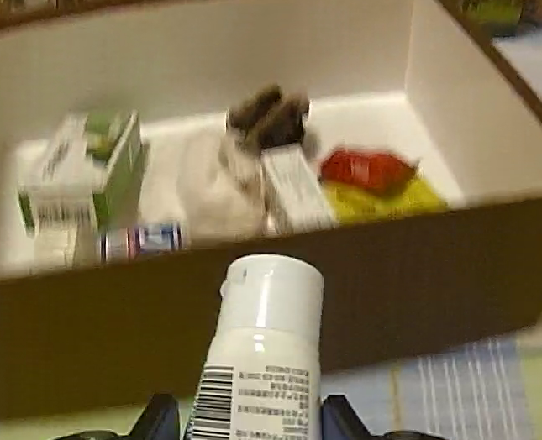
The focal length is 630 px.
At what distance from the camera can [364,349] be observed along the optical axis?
1.056 feet

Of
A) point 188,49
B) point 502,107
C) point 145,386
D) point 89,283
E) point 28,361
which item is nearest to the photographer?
point 89,283

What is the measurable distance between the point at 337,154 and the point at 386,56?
0.116 meters

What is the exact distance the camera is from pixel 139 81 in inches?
18.02

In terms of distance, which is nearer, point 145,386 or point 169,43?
point 145,386

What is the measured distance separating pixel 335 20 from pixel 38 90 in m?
0.229

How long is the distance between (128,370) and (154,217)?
131 mm

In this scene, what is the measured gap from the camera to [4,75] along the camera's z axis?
16.76 inches

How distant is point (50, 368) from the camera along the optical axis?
0.914ft

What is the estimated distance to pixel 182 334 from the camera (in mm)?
279

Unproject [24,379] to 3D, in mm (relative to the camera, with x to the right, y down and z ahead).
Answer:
(-120, 77, 282)

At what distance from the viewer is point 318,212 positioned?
36.4 centimetres

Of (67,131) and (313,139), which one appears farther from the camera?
(313,139)

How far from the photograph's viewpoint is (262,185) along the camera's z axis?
0.390 m

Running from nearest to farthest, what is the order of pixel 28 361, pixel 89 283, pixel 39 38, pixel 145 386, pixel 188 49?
pixel 89 283 → pixel 28 361 → pixel 145 386 → pixel 39 38 → pixel 188 49

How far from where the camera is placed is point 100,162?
1.263 feet

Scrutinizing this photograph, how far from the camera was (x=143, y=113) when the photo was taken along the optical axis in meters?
0.478

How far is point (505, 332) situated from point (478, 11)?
34.9 centimetres

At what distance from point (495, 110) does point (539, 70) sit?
0.774 ft

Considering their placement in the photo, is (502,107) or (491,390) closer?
(491,390)

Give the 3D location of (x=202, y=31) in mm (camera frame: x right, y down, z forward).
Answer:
(-49, -138, 440)

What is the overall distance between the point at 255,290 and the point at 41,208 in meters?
0.248

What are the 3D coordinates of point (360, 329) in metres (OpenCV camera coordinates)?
(0.045, 0.054, 0.306)
